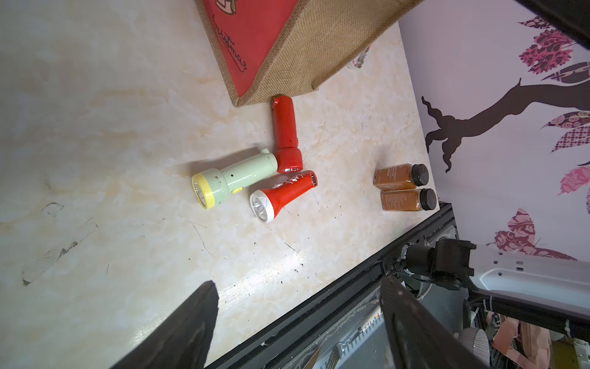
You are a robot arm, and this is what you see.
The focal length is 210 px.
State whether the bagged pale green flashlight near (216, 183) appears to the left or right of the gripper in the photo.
Left
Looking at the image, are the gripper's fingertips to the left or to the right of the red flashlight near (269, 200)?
Right
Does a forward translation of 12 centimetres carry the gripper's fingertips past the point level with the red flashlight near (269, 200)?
No
